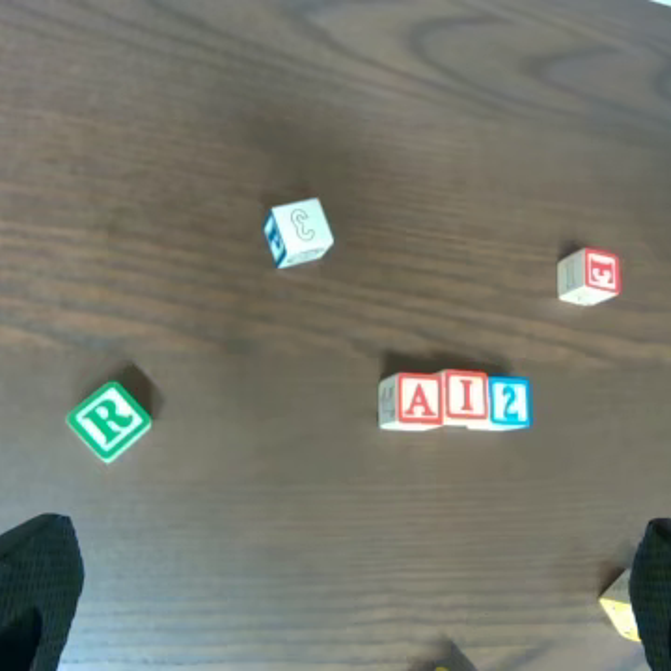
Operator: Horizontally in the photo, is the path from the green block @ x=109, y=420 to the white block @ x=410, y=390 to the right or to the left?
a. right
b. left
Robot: a
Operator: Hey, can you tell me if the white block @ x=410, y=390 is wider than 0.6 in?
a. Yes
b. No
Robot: a
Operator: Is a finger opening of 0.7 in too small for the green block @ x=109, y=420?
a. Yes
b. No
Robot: a
